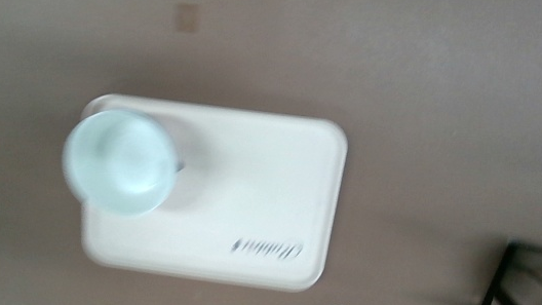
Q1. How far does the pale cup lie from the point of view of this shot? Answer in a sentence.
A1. The camera's distance to the pale cup comes out to 469 mm.

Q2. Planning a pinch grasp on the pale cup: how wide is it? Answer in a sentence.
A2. The physical width of the pale cup comes out to 122 mm.

